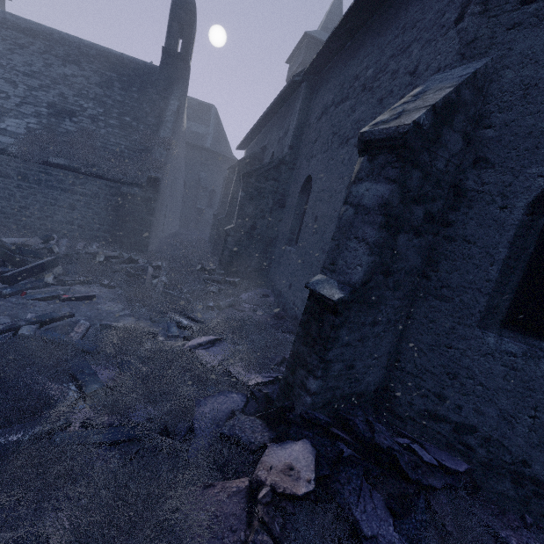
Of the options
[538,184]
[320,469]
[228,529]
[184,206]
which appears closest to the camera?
[228,529]

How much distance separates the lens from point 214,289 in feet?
26.7

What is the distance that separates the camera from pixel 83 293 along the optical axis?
21.3ft

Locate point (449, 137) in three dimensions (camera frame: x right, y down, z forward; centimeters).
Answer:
(199, -151, 317)

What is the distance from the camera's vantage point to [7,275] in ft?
19.1

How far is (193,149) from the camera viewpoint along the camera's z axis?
80.1 ft

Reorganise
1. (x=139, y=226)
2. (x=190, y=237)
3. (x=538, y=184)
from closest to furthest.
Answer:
(x=538, y=184) → (x=139, y=226) → (x=190, y=237)

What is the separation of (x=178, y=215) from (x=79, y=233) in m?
12.8

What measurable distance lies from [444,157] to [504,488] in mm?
3902

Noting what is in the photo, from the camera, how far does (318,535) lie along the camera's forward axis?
7.95 ft

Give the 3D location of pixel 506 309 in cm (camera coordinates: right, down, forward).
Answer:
(277, 45, 335)

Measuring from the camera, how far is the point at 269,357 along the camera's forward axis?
528cm

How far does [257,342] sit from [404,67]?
5.41 meters

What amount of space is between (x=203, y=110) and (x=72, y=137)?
1923 centimetres

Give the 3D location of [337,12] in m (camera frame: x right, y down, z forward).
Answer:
(4.88, -19.21, 20.83)

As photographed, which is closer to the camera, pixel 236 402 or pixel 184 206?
pixel 236 402

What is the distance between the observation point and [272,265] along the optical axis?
31.5 feet

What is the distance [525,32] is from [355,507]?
5.27 m

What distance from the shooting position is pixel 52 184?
9.87 metres

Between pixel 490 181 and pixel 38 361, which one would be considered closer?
pixel 490 181

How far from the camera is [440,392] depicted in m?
3.67

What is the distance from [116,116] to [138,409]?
12.9 meters

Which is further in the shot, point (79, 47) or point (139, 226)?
point (79, 47)
